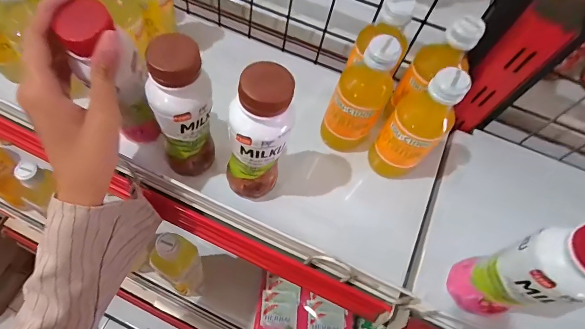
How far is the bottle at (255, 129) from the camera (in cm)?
30.2
